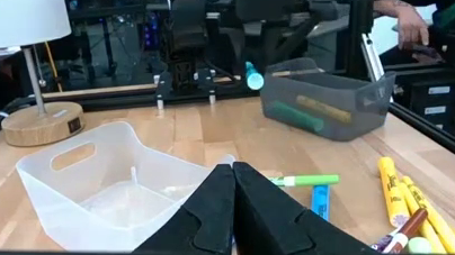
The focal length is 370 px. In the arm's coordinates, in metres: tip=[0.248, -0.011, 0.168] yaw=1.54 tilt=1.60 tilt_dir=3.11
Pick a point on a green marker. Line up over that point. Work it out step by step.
Green marker: at (303, 180)
Going straight down, the gripper lands: below the picture
Offset right in the picture ≈ 0.096 m
Offset up in the picture ≈ 0.272 m
Picture right, in the arm's axes = (cos(yaw), sin(yaw)) = (cos(1.54), sin(1.54)) = (0.031, 1.000)
Picture up, in the arm's axes = (-sin(yaw), cos(yaw)) = (-1.000, 0.031)
Move = offset right × picture right + offset up × picture up = 0.096 × (0.031, 1.000) + 0.272 × (-1.000, 0.031) = (-0.269, 0.104) m
New position = tip + move = (0.248, -0.011) + (-0.269, 0.104) = (-0.021, 0.093) m
Distance to move = √((-0.269)² + 0.104²) = 0.288 m
Already lined up (within 0.02 m)? 0.288 ≥ 0.02, so no
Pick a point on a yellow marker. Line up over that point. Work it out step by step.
Yellow marker: at (398, 213)
Going straight down, the gripper lands: below the picture
Offset right in the picture ≈ 0.176 m
Offset up in the picture ≈ 0.218 m
Picture right, in the arm's axes = (cos(yaw), sin(yaw)) = (cos(1.54), sin(1.54)) = (0.031, 1.000)
Picture up, in the arm's axes = (-sin(yaw), cos(yaw)) = (-1.000, 0.031)
Move = offset right × picture right + offset up × picture up = 0.176 × (0.031, 1.000) + 0.218 × (-1.000, 0.031) = (-0.213, 0.183) m
New position = tip + move = (0.248, -0.011) + (-0.213, 0.183) = (0.035, 0.172) m
Distance to move = √((-0.213)² + 0.183²) = 0.281 m
Already lined up (within 0.02 m)? 0.281 ≥ 0.02, so no
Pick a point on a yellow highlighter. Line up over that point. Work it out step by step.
Yellow highlighter: at (428, 233)
Going straight down, the gripper lands: below the picture
Offset right in the picture ≈ 0.190 m
Offset up in the picture ≈ 0.188 m
Picture right, in the arm's axes = (cos(yaw), sin(yaw)) = (cos(1.54), sin(1.54)) = (0.031, 1.000)
Picture up, in the arm's axes = (-sin(yaw), cos(yaw)) = (-1.000, 0.031)
Move = offset right × picture right + offset up × picture up = 0.190 × (0.031, 1.000) + 0.188 × (-1.000, 0.031) = (-0.182, 0.196) m
New position = tip + move = (0.248, -0.011) + (-0.182, 0.196) = (0.066, 0.185) m
Distance to move = √((-0.182)² + 0.196²) = 0.267 m
Already lined up (within 0.02 m)? 0.267 ≥ 0.02, so no
